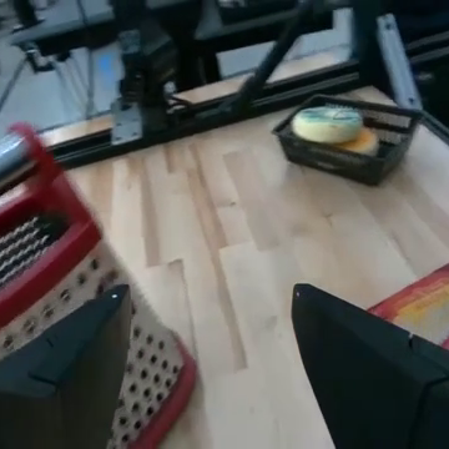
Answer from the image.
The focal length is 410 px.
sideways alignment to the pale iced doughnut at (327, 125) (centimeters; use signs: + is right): 17
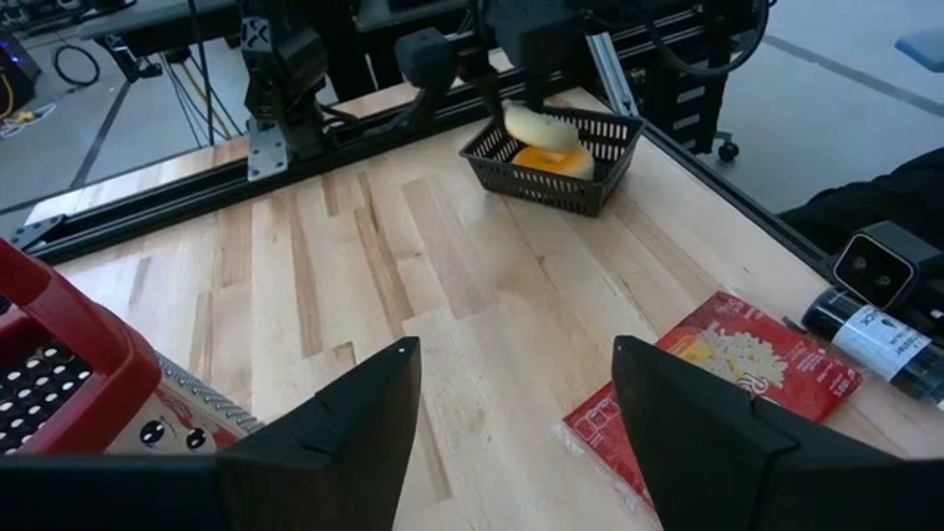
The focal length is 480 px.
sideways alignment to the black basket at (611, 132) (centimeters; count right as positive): 13
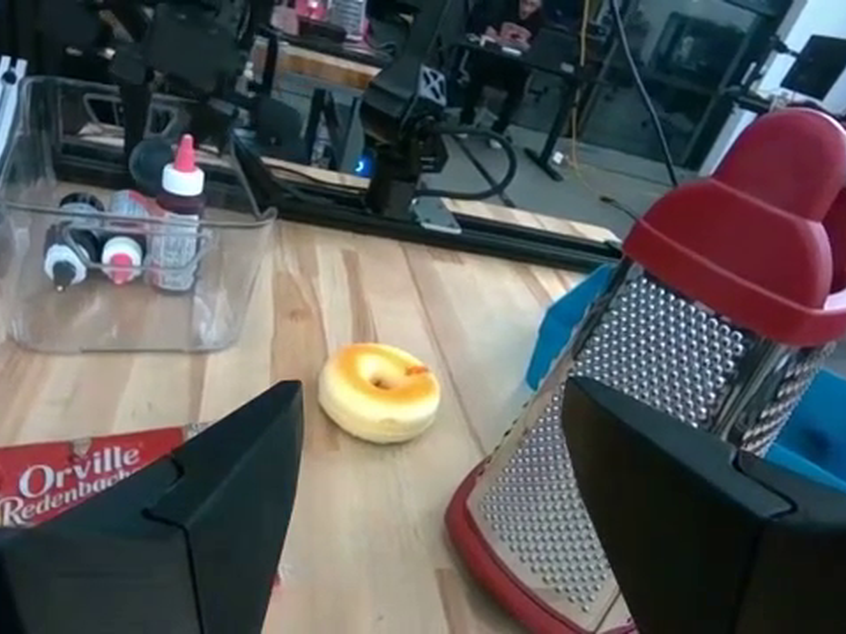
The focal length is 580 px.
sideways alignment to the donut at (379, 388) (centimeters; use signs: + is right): -2
